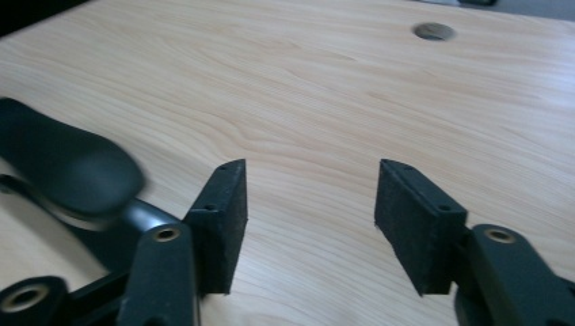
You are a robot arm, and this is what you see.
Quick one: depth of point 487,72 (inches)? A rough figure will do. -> 12 in
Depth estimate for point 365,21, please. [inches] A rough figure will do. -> 16 in
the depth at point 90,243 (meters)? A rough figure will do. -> 0.18 m
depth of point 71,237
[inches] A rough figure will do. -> 8 in
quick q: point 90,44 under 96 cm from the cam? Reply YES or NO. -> YES
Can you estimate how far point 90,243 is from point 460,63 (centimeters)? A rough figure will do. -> 37 cm
